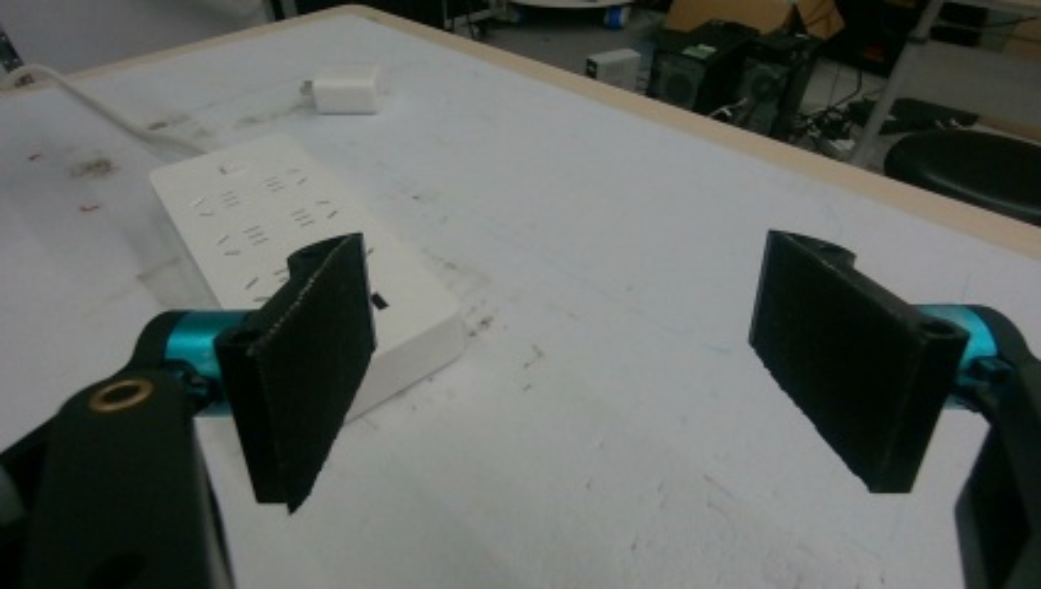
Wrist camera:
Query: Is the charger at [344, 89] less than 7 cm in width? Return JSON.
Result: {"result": true}
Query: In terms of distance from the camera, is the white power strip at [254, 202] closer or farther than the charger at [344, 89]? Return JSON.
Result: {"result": "closer"}
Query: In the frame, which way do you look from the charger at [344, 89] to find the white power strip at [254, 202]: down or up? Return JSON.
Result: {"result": "down"}
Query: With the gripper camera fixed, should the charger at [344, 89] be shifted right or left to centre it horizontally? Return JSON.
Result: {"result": "right"}
